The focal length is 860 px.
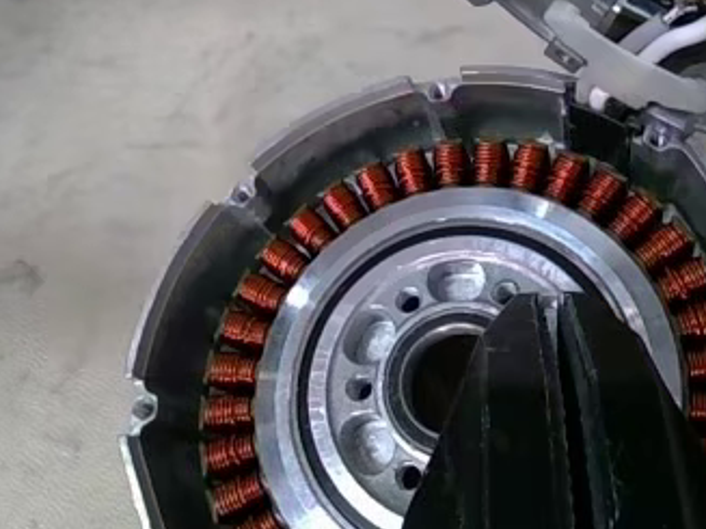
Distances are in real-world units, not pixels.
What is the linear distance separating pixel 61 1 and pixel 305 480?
0.139 metres

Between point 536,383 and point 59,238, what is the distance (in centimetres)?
12.5

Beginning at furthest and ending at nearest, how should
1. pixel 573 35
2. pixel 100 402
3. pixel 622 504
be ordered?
pixel 100 402 → pixel 573 35 → pixel 622 504

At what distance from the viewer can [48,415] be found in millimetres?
163

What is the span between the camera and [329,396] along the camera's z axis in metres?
0.121

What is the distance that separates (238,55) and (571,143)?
3.35 inches

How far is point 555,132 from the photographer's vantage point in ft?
0.420

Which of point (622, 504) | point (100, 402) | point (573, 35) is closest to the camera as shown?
point (622, 504)

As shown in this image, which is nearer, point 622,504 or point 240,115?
point 622,504

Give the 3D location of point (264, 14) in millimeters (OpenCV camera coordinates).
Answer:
(-19, -55, 186)

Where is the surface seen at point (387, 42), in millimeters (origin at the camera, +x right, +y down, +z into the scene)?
(7, -46, 175)

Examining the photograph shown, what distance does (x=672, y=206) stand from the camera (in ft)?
0.389

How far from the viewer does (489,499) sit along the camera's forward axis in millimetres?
68

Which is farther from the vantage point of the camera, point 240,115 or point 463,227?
point 240,115

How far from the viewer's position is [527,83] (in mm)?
123

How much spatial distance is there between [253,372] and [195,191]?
0.057m

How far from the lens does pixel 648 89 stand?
10.7 centimetres

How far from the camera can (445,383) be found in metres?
0.121

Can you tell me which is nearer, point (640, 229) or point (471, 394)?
point (471, 394)

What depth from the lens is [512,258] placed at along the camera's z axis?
11.9 cm

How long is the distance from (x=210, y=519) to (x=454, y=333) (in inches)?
1.66

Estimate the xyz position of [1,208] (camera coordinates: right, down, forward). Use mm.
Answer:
(-72, -12, 184)

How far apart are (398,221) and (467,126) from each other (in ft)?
0.068
